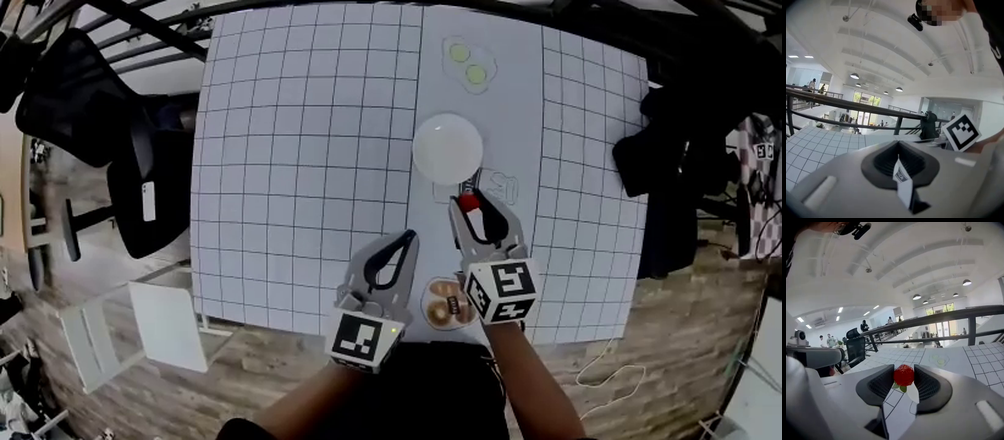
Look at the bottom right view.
closest to cam between pixel <859, 341> and the red strawberry at <904, 374>?

The red strawberry at <904, 374>

In this picture, how far from the camera is pixel <869, 363>?

53.2 cm

Distance of pixel <866, 282> relative to the red strawberry at <904, 374>?

390.0 cm

the depth at pixel <904, 326>?

67.0 cm

What distance is there between pixel <869, 363> and pixel <886, 351>?

22.7 cm

Using depth, how far is pixel <859, 341> from pixel <904, 326>?

95.0 cm

Tell me the distance from the camera to pixel <887, 281>.

342.7 cm

